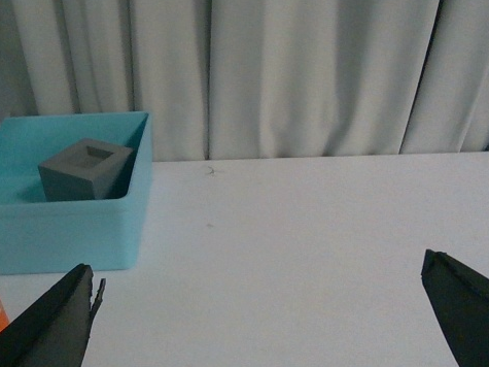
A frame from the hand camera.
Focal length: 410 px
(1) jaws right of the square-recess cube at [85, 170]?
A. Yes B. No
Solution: A
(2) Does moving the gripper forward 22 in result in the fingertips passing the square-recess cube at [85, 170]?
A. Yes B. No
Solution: A
